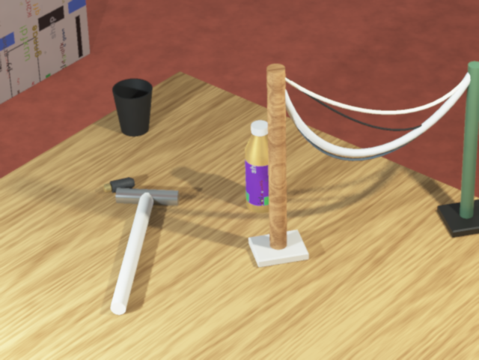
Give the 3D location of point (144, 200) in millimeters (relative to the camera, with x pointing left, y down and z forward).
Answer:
(166, 36, 3124)

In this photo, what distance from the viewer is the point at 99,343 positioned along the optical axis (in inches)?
111.74

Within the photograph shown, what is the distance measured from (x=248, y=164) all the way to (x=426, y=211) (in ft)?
1.07

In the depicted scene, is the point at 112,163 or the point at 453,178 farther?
the point at 453,178

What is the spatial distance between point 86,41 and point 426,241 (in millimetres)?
2131

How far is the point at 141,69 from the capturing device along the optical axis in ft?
16.20

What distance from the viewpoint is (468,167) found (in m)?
3.02

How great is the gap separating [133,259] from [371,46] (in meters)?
2.17

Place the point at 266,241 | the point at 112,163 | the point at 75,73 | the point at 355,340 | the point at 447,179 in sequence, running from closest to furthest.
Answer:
the point at 355,340 < the point at 266,241 < the point at 112,163 < the point at 447,179 < the point at 75,73

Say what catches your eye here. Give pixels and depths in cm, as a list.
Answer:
- bottle [257, 169]: 307.7 cm
- cup [133, 106]: 329.6 cm

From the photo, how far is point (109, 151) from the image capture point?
3.30 m

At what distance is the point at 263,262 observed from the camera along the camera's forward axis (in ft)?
9.81

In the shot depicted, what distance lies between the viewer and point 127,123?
3.33 m

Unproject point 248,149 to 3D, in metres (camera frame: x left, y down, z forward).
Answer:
(-0.015, -0.052, 3.073)

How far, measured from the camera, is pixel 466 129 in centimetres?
297.7

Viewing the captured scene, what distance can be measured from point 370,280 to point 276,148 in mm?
275

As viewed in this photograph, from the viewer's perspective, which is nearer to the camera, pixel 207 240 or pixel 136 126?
pixel 207 240

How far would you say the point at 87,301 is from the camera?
293.1cm
